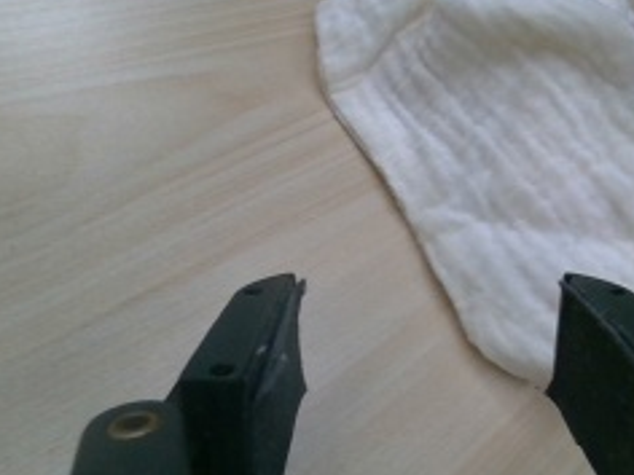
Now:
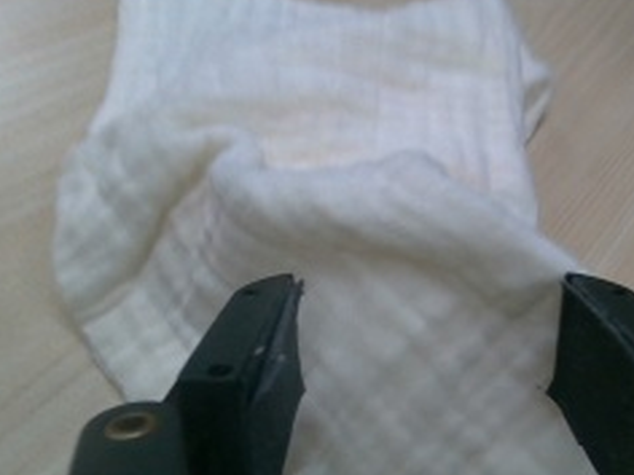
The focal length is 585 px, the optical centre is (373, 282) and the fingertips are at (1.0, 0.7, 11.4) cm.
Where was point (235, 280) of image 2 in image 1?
[442, 69]
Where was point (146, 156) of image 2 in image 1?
out of view
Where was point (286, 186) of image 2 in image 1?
[490, 1]
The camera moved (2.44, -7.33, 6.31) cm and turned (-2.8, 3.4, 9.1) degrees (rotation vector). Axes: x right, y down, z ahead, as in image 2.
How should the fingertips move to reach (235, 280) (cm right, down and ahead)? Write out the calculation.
Same point in image 1: (442, 69)
Lens distortion: small
Corrected for the turn = (442, 69) rotated by (2.8, -3.4, -9.1) degrees = (371, 31)
Shift in y = 31 - 280 = -249 px
Pixels from centre = 31 - 282 = -251 px
Depth = (focal length * move down - pixels from centre * move ahead) / shift = (585 * (-7.33) - (-251) * 6.31) / (-249) = (-4288.05 - (-1583.81)) / (-249) = -2704.24 / (-249) = 10.9 cm
Right of the camera = (x - centre x) * depth / focal length = (235 - 373) * 10.9 / 585 = -2.6 cm
Down from the camera = (y - centre y) * depth / focal length = (280 - 282) * 10.9 / 585 = 0.0 cm
Offset = (right, down, depth) - fingertips = (-2.6, 0.0, 10.9) - (1.0, 0.7, 11.4) = (-3.6, -0.7, -0.5) cm
Would the fingertips close on that exact spot? maybe
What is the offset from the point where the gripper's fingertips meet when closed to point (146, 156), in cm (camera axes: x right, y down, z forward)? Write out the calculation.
Same point in image 1: out of view, so can't triangulate
Depth ≈ 13.4 cm
Right of the camera = (x - centre x) * depth / focal length = (146 - 373) * 13.4 / 585 = -5.2 cm
Down from the camera = (y - centre y) * depth / focal length = (156 - 282) * 13.4 / 585 = -2.9 cm
Offset = (right, down, depth) - fingertips = (-5.2, -2.9, 13.4) - (1.0, 0.7, 11.4) = (-6.2, -3.6, 2.0) cm
Would the fingertips close on that exact spot? no
